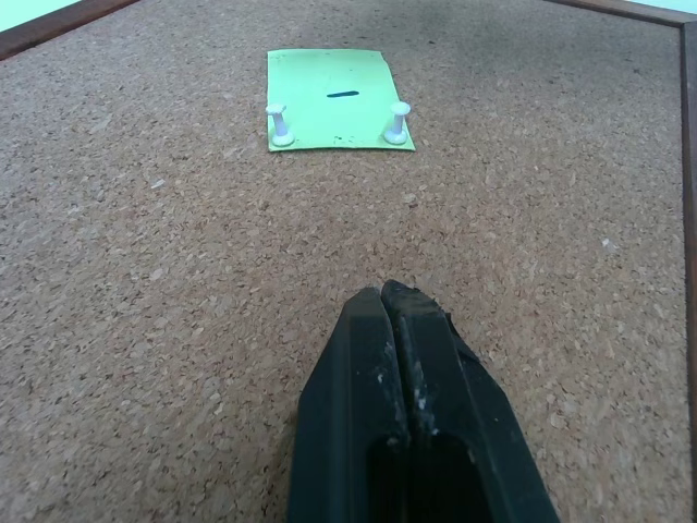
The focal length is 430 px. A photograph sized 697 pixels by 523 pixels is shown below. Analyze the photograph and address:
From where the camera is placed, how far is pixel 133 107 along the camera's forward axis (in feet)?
0.522

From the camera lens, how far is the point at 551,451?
0.088m

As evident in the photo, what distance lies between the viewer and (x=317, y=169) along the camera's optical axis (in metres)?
0.141

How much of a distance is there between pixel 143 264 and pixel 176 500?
0.197 feet

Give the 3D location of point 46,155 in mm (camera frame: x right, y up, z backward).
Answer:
(-99, 36, -140)

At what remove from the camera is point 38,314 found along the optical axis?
0.103 metres

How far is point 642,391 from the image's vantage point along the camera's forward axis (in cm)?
9.7

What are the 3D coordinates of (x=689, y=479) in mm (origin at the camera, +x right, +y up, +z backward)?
(69, -43, -85)

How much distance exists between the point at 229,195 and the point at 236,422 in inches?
2.74

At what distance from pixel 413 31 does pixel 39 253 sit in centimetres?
18.8

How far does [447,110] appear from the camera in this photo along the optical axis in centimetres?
16.7

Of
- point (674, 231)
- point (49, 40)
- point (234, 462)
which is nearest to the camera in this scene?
point (234, 462)

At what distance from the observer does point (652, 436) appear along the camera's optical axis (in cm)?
9.1

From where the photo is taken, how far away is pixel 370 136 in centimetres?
15.1

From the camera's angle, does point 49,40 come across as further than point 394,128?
Yes

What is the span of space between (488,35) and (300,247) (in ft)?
0.545

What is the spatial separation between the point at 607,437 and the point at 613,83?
0.535 feet

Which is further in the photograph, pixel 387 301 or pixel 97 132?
pixel 97 132

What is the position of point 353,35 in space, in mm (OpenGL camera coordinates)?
(3, 110, -206)

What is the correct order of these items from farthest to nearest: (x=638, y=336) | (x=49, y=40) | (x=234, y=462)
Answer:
(x=49, y=40) > (x=638, y=336) > (x=234, y=462)

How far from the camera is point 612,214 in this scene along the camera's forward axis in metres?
0.133

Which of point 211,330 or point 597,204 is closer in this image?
point 211,330

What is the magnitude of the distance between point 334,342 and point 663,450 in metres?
0.074
